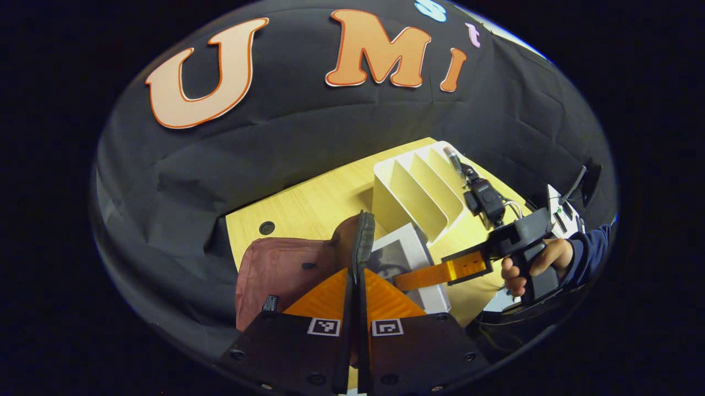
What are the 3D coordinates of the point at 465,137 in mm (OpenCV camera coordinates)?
(851, -537, 1049)

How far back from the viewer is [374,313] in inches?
3.08

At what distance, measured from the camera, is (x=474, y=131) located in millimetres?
968

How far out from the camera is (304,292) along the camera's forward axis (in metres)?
0.321

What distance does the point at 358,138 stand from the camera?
599 millimetres

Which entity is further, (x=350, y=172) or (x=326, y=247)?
(x=350, y=172)

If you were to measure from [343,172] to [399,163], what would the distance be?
0.286 m

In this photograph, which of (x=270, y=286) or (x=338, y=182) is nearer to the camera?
(x=270, y=286)

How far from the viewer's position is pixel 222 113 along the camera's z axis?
0.257 metres

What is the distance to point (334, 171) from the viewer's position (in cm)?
70.5

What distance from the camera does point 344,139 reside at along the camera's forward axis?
56.7cm

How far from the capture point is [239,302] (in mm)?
252

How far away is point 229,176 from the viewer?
1.320ft

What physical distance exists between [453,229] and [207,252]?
0.824m

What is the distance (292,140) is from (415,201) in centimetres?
39.7

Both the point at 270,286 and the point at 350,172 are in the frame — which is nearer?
the point at 270,286

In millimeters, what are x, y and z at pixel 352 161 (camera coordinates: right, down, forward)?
(-1, -184, 712)

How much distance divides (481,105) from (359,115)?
3.254 ft

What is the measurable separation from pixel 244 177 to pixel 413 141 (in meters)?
0.792

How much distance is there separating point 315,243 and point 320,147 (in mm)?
338

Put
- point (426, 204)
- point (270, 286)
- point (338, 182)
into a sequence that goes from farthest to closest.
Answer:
point (338, 182)
point (426, 204)
point (270, 286)

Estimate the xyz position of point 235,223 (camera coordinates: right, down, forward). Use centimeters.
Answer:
(-41.2, 9.2, 51.9)

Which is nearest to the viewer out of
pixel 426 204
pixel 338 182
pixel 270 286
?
pixel 270 286
